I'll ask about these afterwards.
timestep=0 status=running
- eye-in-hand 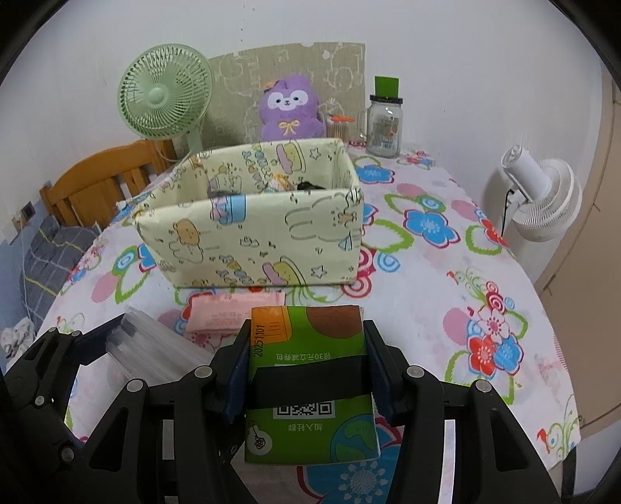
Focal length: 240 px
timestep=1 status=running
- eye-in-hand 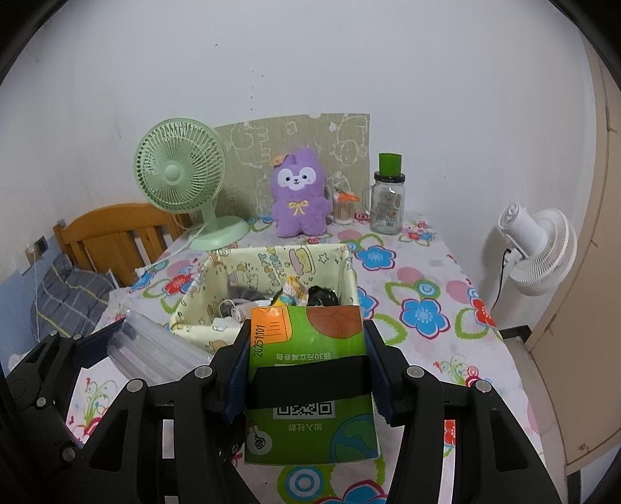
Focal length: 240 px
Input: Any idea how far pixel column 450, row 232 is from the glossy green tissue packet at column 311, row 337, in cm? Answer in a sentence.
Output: distance from pixel column 450, row 232 to the glossy green tissue packet at column 311, row 337 is roughly 73.2 cm
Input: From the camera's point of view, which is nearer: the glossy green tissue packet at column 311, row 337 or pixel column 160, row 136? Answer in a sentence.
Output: Out of the glossy green tissue packet at column 311, row 337 and pixel column 160, row 136, closest to the camera is the glossy green tissue packet at column 311, row 337.
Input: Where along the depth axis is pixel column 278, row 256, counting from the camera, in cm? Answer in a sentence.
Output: Relative to the camera, pixel column 278, row 256 sits at a depth of 33.0 cm.
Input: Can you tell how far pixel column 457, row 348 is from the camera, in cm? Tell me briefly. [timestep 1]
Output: The depth at pixel column 457, row 348 is 26.5 cm.
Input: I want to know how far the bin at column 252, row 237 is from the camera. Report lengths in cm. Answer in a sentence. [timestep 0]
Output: Relative to the camera, the bin at column 252, row 237 sits at a depth of 17.6 cm.
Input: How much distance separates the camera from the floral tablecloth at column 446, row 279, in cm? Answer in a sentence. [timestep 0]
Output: The depth of the floral tablecloth at column 446, row 279 is 21.8 cm.
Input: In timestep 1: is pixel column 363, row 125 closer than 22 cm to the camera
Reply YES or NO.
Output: NO.
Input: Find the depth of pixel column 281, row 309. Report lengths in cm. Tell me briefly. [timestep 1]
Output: Pixel column 281, row 309 sits 10.9 cm from the camera.
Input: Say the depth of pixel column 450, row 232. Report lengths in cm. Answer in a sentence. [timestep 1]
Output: The range from the camera to pixel column 450, row 232 is 66.0 cm.
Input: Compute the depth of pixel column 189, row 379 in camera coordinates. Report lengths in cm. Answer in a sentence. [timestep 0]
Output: Pixel column 189, row 379 lies at roughly 6.9 cm from the camera.
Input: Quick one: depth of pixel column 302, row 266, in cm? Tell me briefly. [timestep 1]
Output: The depth at pixel column 302, row 266 is 33.5 cm.
